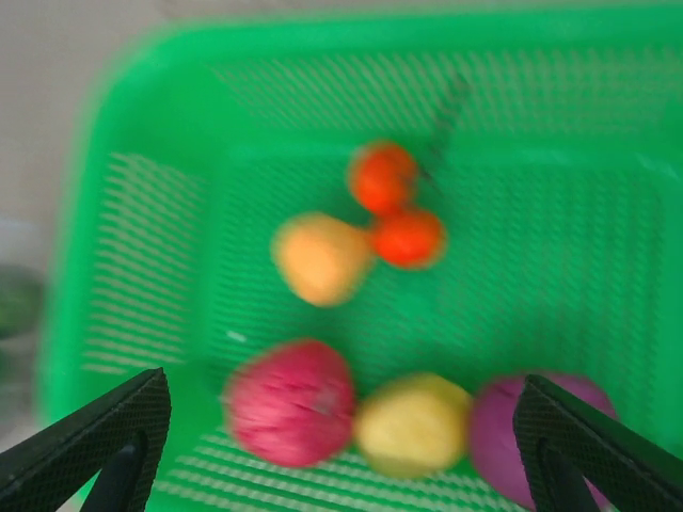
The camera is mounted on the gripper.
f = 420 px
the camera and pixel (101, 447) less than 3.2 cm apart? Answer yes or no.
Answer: no
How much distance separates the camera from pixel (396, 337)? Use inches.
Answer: around 10.9 in
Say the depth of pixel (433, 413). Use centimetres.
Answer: around 22.4 cm
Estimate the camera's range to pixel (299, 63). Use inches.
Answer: around 8.8 in
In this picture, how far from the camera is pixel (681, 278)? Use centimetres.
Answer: around 23.8 cm
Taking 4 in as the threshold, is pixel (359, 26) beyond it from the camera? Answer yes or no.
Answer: yes
